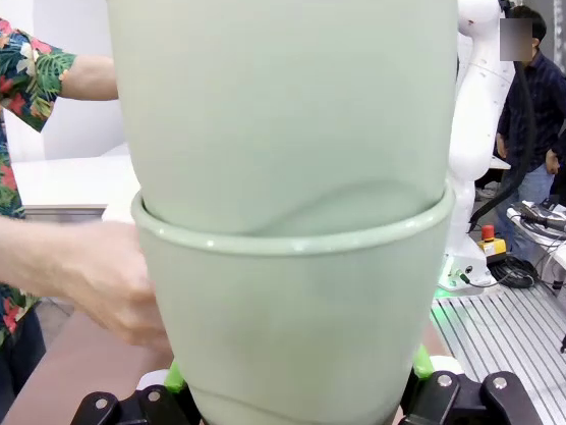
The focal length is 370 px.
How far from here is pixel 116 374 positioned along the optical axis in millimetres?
438

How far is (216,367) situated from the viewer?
0.078 metres

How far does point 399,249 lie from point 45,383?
1.769ft

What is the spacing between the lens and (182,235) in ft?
0.218

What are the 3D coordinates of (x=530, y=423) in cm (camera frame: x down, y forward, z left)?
(5.1, 6.5, -6.1)

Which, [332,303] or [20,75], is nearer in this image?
[332,303]

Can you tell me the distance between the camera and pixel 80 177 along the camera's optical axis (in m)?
1.295

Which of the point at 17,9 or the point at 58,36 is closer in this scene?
the point at 17,9

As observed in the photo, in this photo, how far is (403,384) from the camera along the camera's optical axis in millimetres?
91

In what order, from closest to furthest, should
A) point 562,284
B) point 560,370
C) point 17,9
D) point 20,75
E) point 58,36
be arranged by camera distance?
point 20,75, point 560,370, point 562,284, point 17,9, point 58,36

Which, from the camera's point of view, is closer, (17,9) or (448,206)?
(448,206)

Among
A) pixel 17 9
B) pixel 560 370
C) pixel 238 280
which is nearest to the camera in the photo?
pixel 238 280

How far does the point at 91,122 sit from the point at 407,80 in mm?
2452

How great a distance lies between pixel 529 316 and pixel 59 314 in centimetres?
228.7

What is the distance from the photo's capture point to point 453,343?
0.687 metres

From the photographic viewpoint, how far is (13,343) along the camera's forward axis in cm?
54.4

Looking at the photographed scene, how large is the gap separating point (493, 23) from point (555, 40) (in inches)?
120.86

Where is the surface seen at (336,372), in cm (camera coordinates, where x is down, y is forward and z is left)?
(3.4, 7.4, -1.2)

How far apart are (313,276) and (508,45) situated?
830 mm

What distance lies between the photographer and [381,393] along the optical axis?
84 millimetres

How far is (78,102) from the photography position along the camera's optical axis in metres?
1.950

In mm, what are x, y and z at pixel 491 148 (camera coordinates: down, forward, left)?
(-140, 702, -449)
